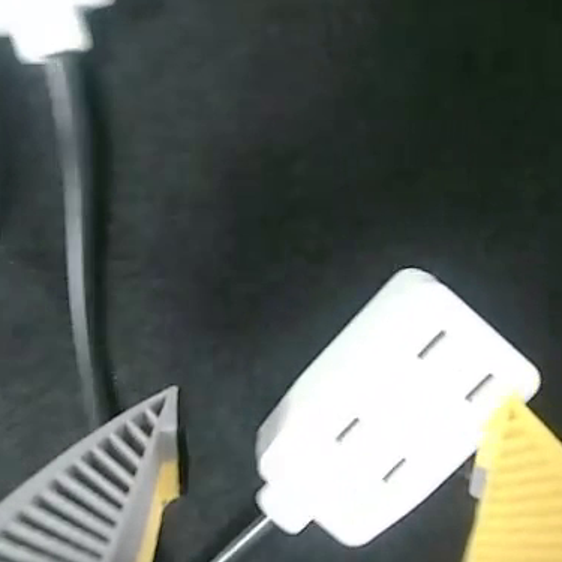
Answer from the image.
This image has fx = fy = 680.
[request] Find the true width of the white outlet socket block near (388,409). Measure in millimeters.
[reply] Around 33mm
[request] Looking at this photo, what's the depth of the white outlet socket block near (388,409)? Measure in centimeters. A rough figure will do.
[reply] Around 13cm
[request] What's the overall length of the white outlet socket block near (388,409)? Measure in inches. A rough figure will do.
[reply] Around 2in
